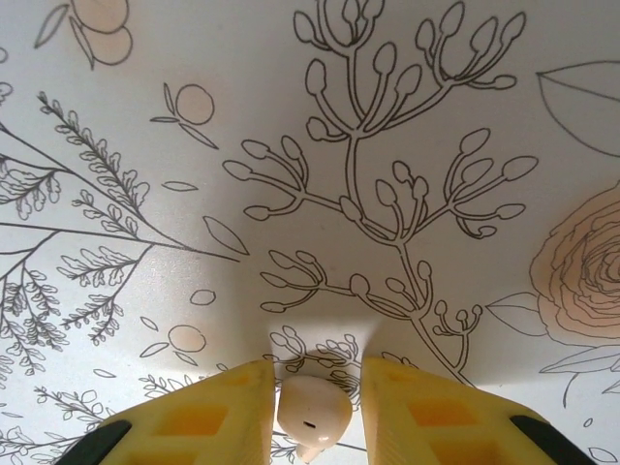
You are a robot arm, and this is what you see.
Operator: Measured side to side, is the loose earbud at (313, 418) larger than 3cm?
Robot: nope
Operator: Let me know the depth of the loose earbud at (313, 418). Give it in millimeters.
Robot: 85mm
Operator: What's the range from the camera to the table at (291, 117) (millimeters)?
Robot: 65mm
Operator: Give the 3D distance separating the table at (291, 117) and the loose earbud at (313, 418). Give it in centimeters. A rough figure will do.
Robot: 7cm
